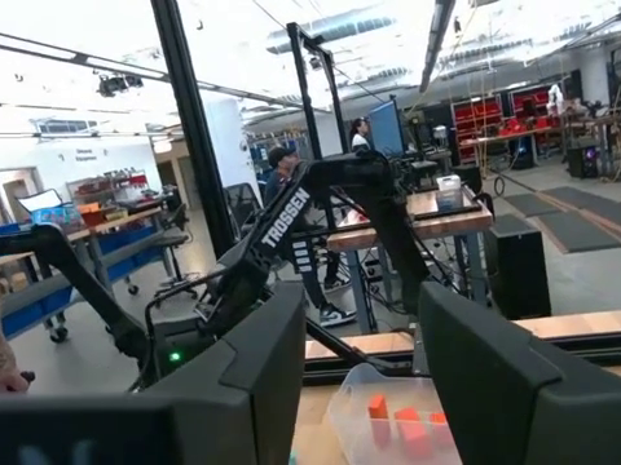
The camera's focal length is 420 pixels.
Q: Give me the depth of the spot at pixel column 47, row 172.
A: About 4729 millimetres.
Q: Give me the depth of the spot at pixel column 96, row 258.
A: About 3771 millimetres.
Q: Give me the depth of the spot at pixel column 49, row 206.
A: About 3589 millimetres.
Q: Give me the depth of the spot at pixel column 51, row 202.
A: About 3634 millimetres.
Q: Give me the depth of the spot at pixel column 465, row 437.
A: About 80 millimetres.
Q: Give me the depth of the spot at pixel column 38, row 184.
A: About 4678 millimetres.
